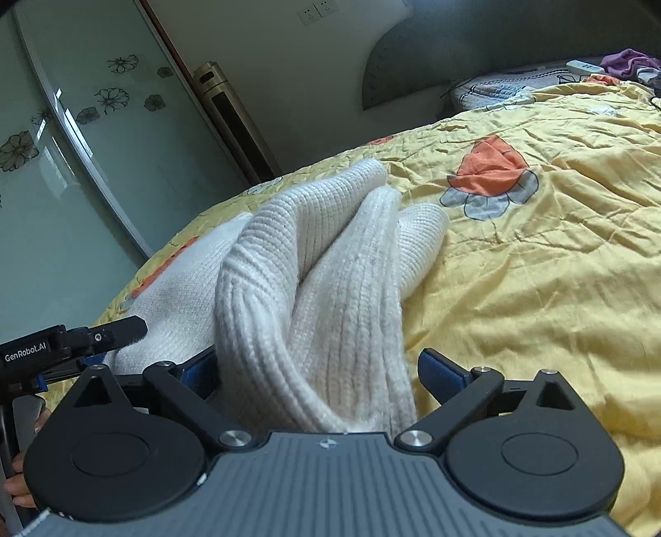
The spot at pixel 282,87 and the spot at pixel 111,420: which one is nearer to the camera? the spot at pixel 111,420
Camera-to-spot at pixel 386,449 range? 54 millimeters
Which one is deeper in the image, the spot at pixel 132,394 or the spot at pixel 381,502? the spot at pixel 132,394
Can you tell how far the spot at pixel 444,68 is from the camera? 1032 millimeters
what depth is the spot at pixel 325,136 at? 1380 millimeters
